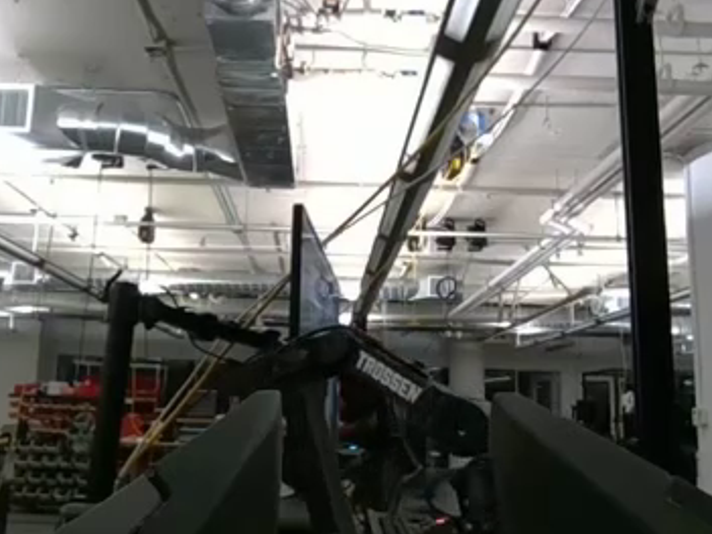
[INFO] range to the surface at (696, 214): 373.3 cm.
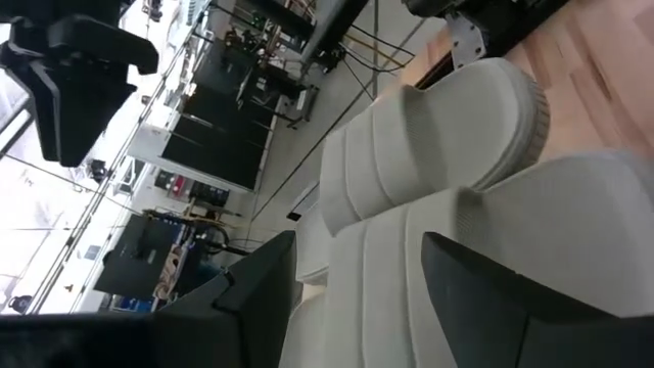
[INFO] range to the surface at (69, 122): 23.8 cm.
